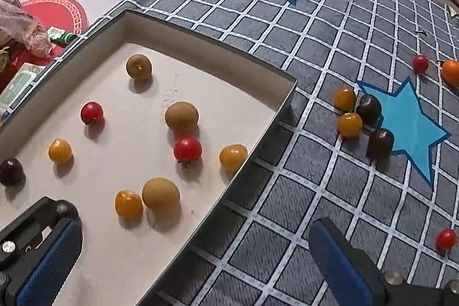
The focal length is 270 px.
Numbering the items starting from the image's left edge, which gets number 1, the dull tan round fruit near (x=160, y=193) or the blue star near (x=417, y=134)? the dull tan round fruit
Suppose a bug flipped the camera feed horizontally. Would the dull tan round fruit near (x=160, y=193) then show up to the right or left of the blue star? right
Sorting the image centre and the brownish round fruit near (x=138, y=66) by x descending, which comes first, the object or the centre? the centre
